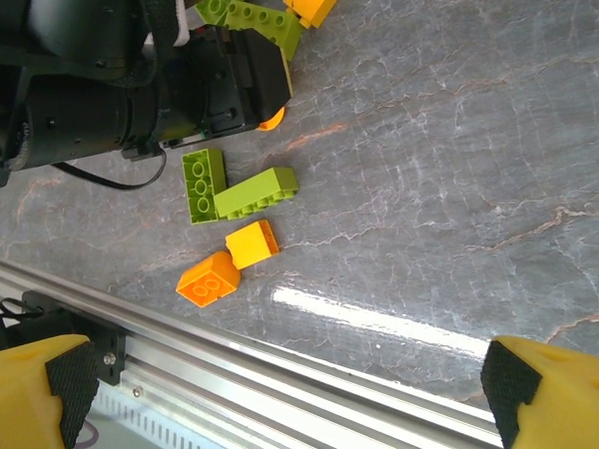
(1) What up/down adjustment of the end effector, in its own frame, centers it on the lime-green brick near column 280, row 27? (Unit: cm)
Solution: The lime-green brick near column 280, row 27 is 6.5 cm up.
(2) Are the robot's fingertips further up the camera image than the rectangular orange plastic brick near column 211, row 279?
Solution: No.
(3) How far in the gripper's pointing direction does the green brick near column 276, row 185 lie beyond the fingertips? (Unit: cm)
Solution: About 20.6 cm along the axis.
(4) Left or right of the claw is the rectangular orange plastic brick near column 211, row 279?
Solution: Pretty sure it's left.
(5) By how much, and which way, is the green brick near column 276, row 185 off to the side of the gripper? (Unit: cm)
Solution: Maybe 0.9 cm left.
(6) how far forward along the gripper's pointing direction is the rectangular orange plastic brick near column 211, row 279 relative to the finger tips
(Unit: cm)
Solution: 20.8 cm along the approach axis.
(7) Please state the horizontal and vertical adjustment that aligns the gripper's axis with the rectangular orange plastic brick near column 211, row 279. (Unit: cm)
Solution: It's 6.7 cm left and 13.3 cm down.
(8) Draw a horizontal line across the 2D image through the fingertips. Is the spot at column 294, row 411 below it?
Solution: Yes.
